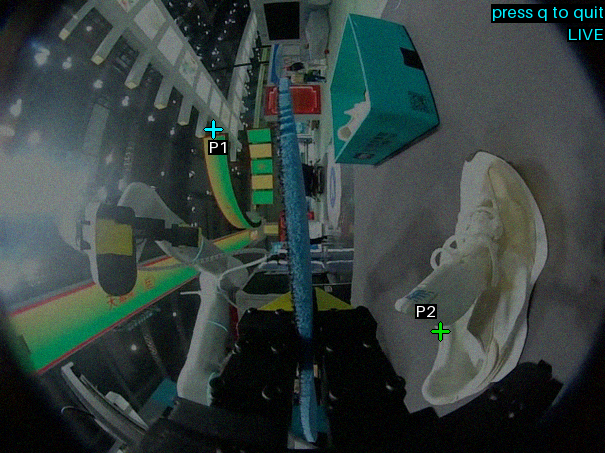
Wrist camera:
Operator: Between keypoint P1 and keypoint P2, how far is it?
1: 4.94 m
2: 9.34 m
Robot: 2
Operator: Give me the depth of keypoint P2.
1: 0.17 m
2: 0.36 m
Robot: 1
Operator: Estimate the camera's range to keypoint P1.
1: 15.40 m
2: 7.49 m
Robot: 2
